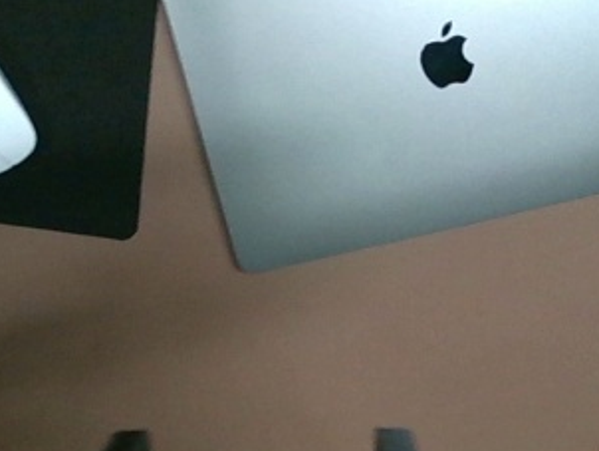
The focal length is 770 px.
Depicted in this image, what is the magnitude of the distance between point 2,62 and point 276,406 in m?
0.281

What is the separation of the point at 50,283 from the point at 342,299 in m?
0.188

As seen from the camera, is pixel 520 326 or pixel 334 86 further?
pixel 520 326

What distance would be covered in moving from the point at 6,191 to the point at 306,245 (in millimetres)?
190

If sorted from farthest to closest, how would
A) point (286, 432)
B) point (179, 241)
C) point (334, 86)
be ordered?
point (286, 432)
point (179, 241)
point (334, 86)

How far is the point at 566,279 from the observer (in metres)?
0.497

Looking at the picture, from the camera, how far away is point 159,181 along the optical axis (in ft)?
1.574

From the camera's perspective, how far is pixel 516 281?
1.634 feet

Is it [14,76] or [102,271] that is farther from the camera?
[102,271]

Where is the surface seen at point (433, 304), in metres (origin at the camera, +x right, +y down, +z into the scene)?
(0.087, 0.051, 0.503)

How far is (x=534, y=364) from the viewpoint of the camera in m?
0.515

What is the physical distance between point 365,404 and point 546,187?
0.612 feet

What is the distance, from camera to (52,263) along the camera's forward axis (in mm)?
496

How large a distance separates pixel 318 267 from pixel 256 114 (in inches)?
4.18

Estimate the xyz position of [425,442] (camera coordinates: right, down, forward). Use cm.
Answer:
(8.6, 14.7, 53.3)

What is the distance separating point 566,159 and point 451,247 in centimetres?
8.9

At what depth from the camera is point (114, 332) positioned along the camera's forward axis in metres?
0.510

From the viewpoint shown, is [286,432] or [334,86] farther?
[286,432]

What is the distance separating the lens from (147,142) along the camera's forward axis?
1.550 feet

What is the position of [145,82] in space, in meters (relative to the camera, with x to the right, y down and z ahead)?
(-0.093, -0.087, 0.461)

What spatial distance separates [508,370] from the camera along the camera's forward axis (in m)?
0.516

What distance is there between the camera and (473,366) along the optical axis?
51.6cm

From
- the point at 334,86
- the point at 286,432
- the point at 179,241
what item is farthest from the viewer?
the point at 286,432
